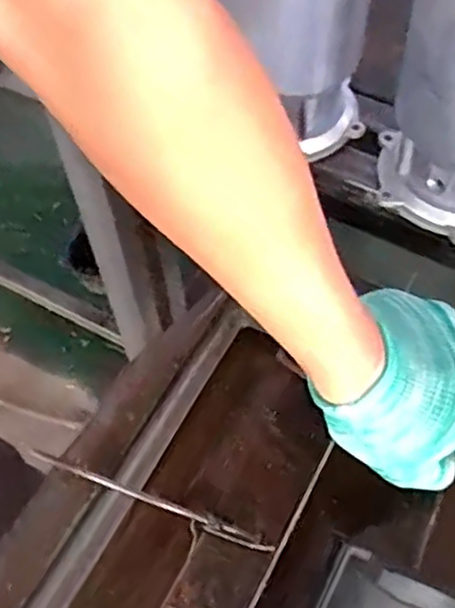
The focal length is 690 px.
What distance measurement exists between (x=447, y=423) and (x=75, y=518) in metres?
0.232

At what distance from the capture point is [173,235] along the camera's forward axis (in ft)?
1.023

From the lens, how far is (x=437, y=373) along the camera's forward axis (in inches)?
15.04

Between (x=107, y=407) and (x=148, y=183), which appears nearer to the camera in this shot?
(x=148, y=183)

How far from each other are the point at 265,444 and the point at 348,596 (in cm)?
14.6

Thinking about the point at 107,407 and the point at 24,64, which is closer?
the point at 24,64

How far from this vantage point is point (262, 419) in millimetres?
587

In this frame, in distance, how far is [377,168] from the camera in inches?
22.11

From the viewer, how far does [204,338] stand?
49.2 centimetres

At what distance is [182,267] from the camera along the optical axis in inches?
39.52

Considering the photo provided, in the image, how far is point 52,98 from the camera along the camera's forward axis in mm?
263

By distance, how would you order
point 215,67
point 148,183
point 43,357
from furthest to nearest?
1. point 43,357
2. point 148,183
3. point 215,67

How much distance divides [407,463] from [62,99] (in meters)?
0.264

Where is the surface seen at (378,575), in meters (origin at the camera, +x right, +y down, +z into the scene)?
(0.107, 0.191, 0.486)

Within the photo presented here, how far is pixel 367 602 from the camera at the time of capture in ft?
1.565

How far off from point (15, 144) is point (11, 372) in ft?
1.839

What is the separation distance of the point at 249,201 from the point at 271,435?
34.4 centimetres

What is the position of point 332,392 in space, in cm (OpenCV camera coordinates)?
(5.7, 4.8, 37.2)

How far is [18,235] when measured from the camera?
165.2 centimetres

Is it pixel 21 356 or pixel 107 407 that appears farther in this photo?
pixel 21 356

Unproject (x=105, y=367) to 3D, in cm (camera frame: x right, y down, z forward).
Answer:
(-25.2, 13.2, 147.0)

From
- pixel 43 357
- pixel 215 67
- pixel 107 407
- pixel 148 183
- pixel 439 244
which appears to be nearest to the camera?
pixel 215 67

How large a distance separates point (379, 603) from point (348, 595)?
0.072ft
